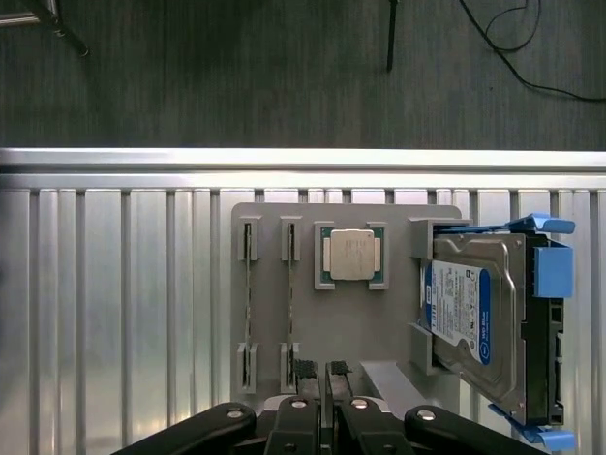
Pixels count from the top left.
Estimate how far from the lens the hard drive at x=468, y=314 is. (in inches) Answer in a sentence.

The z-distance from the camera to the hard drive at x=468, y=314 is 9.9 inches.

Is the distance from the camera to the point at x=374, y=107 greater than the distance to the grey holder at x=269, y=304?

yes

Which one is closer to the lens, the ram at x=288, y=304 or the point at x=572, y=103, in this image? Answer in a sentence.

Looking at the ram at x=288, y=304 and the point at x=572, y=103, the camera sits closer to the ram at x=288, y=304.

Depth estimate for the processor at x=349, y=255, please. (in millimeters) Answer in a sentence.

The camera is separated from the processor at x=349, y=255 by 327 millimeters.

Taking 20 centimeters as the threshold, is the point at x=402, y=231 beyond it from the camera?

yes

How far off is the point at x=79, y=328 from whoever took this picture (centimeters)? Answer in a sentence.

The distance from the camera to the point at x=79, y=328 is 33.5 centimeters.

